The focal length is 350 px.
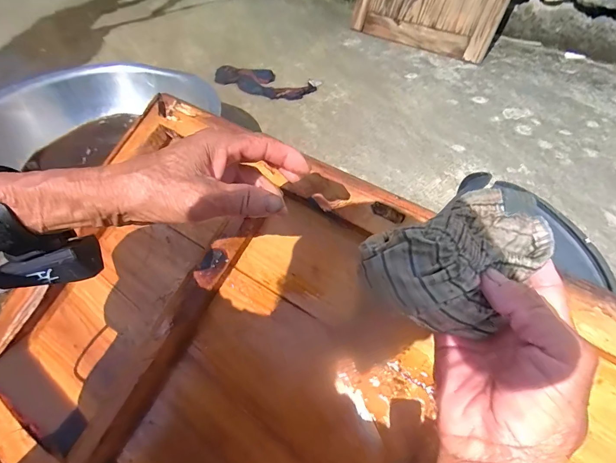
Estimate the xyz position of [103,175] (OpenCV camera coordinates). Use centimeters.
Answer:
(-13.0, -3.6, 21.7)

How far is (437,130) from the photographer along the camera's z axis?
34.88 inches

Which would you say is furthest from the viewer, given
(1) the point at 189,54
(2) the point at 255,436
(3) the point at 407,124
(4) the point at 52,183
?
(1) the point at 189,54

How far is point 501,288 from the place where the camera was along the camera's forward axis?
0.613 ft

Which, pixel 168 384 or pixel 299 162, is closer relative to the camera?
pixel 299 162

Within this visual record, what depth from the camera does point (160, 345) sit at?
39.5 cm

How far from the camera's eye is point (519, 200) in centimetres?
21.9

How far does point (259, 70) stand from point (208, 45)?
0.291 meters

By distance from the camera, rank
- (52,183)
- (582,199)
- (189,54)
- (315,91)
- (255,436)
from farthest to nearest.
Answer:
(189,54), (315,91), (582,199), (255,436), (52,183)

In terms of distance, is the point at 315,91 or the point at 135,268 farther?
the point at 315,91

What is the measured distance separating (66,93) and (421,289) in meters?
0.897

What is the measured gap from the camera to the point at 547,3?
1.160 m

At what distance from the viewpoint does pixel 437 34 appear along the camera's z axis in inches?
45.31

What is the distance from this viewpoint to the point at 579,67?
43.94 inches

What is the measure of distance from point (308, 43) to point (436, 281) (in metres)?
1.369

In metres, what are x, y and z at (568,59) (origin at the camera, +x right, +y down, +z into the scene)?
(0.861, -0.568, 1.151)

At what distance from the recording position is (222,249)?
0.412m

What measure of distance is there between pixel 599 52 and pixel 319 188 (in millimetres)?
1296

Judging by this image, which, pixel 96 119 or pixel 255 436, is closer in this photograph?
pixel 255 436

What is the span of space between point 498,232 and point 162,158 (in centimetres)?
21.2

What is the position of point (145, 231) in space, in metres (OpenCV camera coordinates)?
(-0.223, 0.000, 0.471)

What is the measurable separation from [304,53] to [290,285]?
1.136 m

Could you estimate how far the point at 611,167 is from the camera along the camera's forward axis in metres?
0.809
